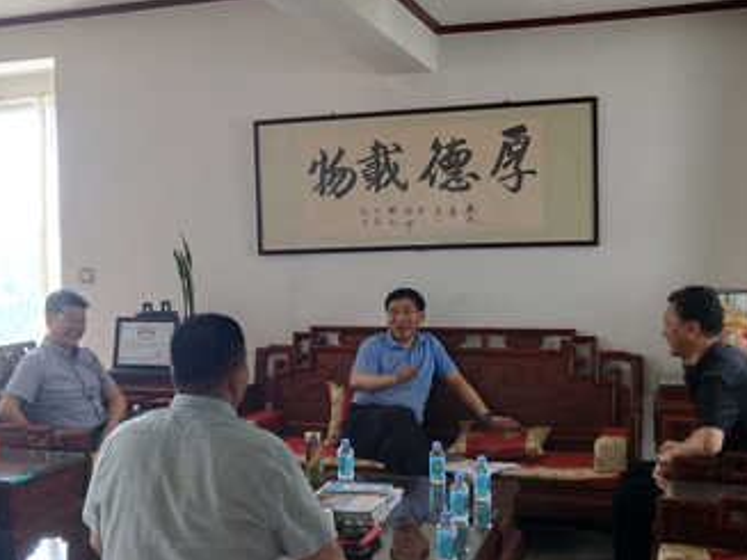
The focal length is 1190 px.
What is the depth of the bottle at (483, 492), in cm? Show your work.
Opposite edges: (481, 455), (483, 529)
Real size ≈ 29.4 cm
Apparent size = √((483 - 481)² + (529 - 455)²) = 74 px
Distance = focal length · real size / apparent size = 1190 · 29.4 / 74 = 472.8 cm
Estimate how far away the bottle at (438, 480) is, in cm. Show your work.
Opposite edges: (437, 440), (437, 519)
Real size ≈ 33.3 cm
Apparent size = 519 - 440 = 79 px
Distance = focal length · real size / apparent size = 1190 · 33.3 / 79 = 501.6 cm
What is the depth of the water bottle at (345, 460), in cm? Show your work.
Opposite edges: (345, 438), (346, 482)
Real size ≈ 17.4 cm
Apparent size = √((346 - 345)² + (482 - 438)²) = 44 px
Distance = focal length · real size / apparent size = 1190 · 17.4 / 44 = 470.6 cm
